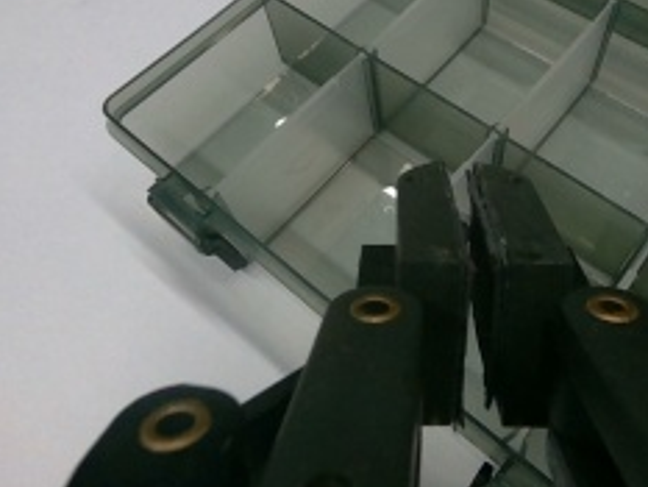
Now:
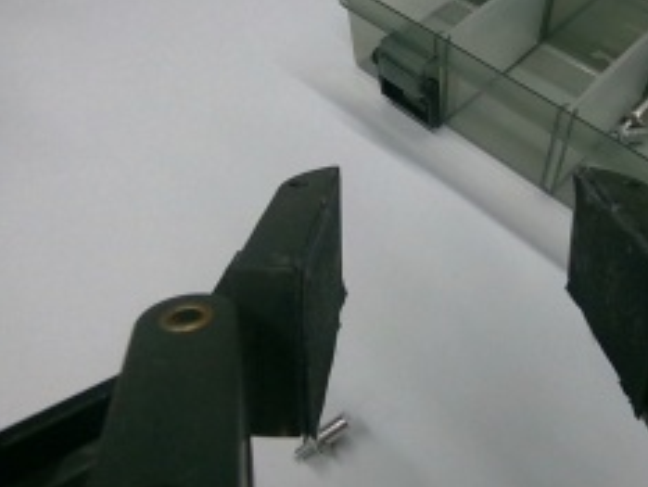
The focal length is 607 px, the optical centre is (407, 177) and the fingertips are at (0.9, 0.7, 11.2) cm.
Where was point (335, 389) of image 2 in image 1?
out of view
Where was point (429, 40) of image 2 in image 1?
[194, 198]
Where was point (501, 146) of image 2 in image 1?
[310, 285]
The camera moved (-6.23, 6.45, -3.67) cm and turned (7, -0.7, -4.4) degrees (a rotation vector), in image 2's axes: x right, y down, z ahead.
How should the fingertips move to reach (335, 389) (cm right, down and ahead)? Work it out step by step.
Match in image 1: out of view, so can't triangulate
Depth ~ 16.8 cm
Right of the camera = (x - centre x) * depth / focal length = (335 - 407) * 16.8 / 607 = -2.0 cm
Down from the camera = (y - centre y) * depth / focal length = (389 - 177) * 16.8 / 607 = 5.9 cm
From the fingertips = (right, down, depth) - fingertips = (-2.0, 5.9, 16.8) - (0.9, 0.7, 11.2) = (-2.9, 5.2, 5.6) cm
Between the fingers? no
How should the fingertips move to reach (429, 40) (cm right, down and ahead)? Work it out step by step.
Match in image 1: (194, 198)
Lens distortion: small
Corrected for the turn = (194, 198) rotated by (-7, 0.7, 4.4) degrees = (196, 256)
Disparity in x = 196 - 429 = -233 px
Pixels from centre = 196 - 407 = -211 px
Depth = (focal length * move right - pixels from centre * move ahead) / disparity = (607 * (-6.23) - (-211) * (-3.67)) / (-233) = (-3781.61 - 774.37) / (-233) = -4555.98 / (-233) = 19.6 cm
Right of the camera = (x - centre x) * depth / focal length = (429 - 407) * 19.6 / 607 = 0.7 cm
Down from the camera = (y - centre y) * depth / focal length = (40 - 177) * 19.6 / 607 = -4.4 cm
From the fingertips = (right, down, depth) - fingertips = (0.7, -4.4, 19.6) - (0.9, 0.7, 11.2) = (-0.2, -5.1, 8.4) cm
Between the fingers? no
